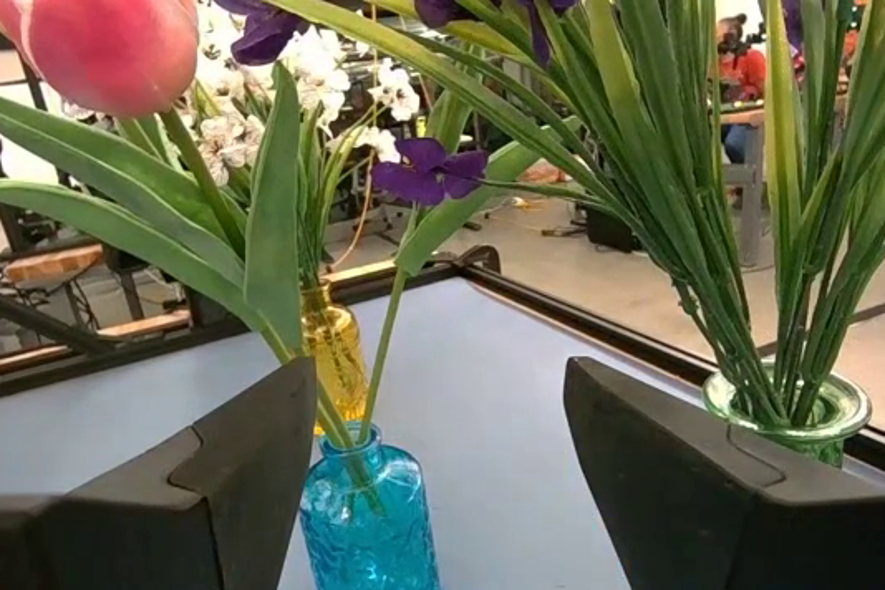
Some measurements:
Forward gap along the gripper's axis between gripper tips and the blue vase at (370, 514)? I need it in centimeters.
10.3 centimetres
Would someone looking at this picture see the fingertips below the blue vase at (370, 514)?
No
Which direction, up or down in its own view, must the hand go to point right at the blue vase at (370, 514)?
Down
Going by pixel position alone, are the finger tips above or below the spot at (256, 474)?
Above
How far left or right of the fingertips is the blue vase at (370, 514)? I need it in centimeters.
2.7 centimetres left
